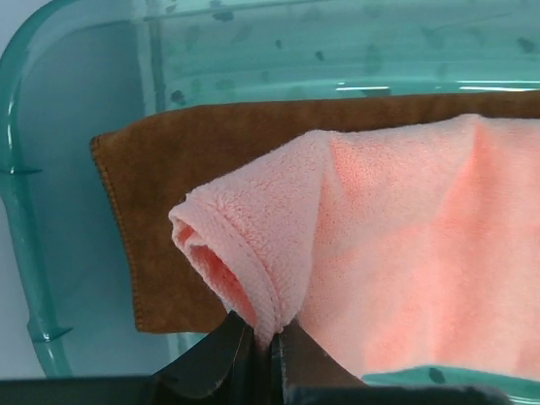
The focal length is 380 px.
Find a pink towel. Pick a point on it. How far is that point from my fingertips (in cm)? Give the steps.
Where the fingertips would meet: pixel (266, 298), depth ≈ 14.8 cm
Pink towel: pixel (431, 243), depth ≈ 17.3 cm
Forward = object depth − fingertip depth = 17.3 − 14.8 = 2.5 cm
Right of the fingertips ≈ 7.4 cm
Down from the fingertips ≈ -2.1 cm
Distance = √(forward² + right² + down²) = √(2.5² + 7.4² + (-2.1)²) = 8.1 cm
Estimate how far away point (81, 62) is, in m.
0.20
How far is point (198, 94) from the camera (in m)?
0.24
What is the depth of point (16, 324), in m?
0.22
